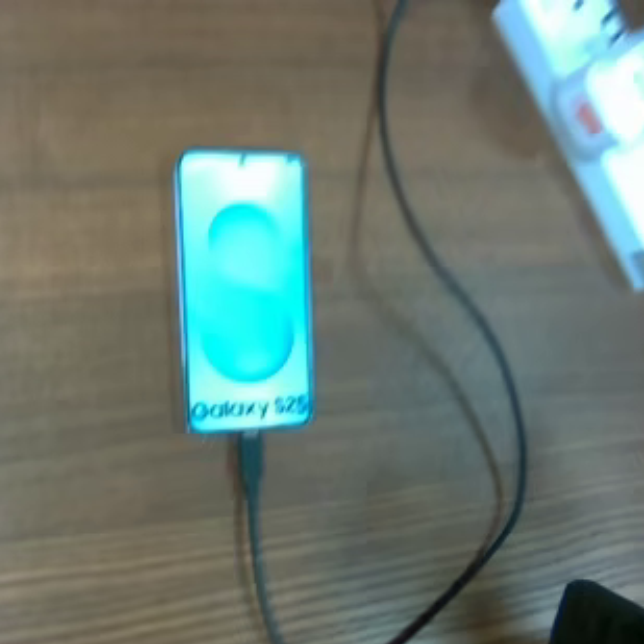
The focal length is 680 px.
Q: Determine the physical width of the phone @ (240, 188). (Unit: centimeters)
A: 7.1 cm.
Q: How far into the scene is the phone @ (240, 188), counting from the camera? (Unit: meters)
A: 0.353 m.
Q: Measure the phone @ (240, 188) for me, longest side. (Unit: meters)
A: 0.146 m.
